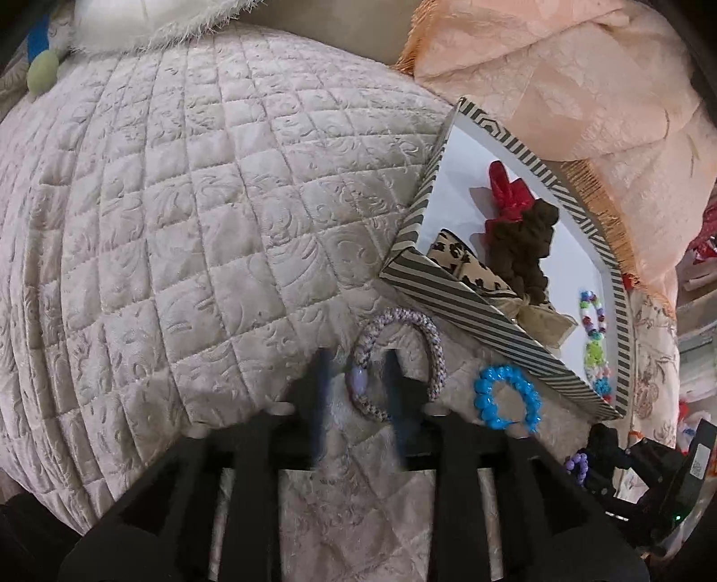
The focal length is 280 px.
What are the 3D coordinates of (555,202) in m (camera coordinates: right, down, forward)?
(0.245, -0.112, 0.260)

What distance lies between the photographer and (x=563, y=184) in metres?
0.32

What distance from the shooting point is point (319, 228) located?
0.15 metres

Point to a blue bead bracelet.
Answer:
(508,398)

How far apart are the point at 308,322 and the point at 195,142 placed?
14.1cm

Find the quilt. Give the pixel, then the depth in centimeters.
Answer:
[179,201], 12.5 centimeters

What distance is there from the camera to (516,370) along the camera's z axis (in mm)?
160

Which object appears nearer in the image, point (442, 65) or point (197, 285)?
point (197, 285)

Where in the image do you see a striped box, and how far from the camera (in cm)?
(453, 305), 14.0 cm

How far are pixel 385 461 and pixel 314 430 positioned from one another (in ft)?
0.21

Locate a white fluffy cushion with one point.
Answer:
(148, 22)

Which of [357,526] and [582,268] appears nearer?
[357,526]

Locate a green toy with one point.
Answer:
(43, 72)

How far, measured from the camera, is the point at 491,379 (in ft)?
0.49

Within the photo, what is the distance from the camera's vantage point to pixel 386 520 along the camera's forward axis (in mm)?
105

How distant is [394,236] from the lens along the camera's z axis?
0.542 ft

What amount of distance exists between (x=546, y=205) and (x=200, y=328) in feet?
0.67

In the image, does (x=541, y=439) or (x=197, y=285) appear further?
(x=541, y=439)

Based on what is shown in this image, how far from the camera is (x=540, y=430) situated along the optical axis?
16.1 centimetres

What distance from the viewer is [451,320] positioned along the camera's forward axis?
15.4cm

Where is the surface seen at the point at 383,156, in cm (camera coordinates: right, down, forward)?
(2.2, -10.2, 18.7)

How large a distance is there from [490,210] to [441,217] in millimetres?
64

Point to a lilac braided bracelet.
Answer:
(429,340)
